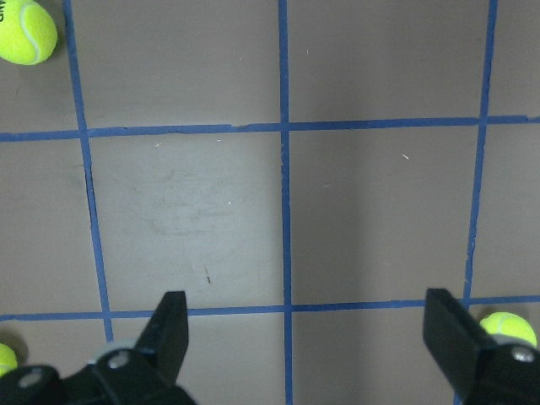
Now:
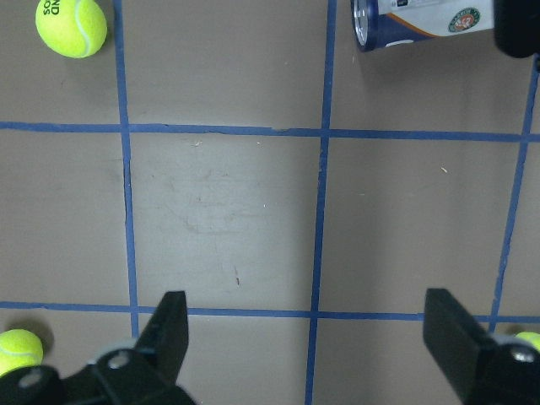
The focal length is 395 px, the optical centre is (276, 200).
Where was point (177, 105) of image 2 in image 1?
[134, 107]
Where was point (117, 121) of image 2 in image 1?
[75, 127]
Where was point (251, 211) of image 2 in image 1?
[217, 209]
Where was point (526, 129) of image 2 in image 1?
[483, 112]
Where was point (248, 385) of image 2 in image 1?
[227, 383]
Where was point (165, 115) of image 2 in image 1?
[123, 117]
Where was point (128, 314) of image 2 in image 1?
[101, 320]
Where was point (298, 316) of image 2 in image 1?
[271, 311]
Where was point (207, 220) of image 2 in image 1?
[173, 221]
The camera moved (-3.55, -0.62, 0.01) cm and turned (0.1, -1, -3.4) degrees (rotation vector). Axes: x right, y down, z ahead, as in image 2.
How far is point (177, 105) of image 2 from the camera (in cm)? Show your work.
Match in image 1: (134, 107)
Lens distortion: small
With the camera's turn undone = (134, 107) rotated by (-0.1, 1, 3.4) degrees = (147, 100)
Disparity in x = 147 - 177 = -30 px
Pixels from centre = 147 - 276 = -129 px
Depth = (focal length * move right - pixels from centre * move ahead) / disparity = (395 * (-3.55) - (-129) * 0.01) / (-30) = (-1402.25 - (-1.29)) / (-30) = -1400.96 / (-30) = 46.7 cm
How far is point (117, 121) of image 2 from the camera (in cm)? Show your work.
Match in image 1: (75, 127)
Lens distortion: small
With the camera's turn undone = (75, 127) rotated by (-0.1, 1, 3.4) degrees = (88, 117)
Disparity in x = 88 - 117 = -29 px
Pixels from centre = 88 - 276 = -188 px
Depth = (focal length * move right - pixels from centre * move ahead) / disparity = (395 * (-3.55) - (-188) * 0.01) / (-29) = (-1402.25 - (-1.88)) / (-29) = -1400.37 / (-29) = 48.3 cm
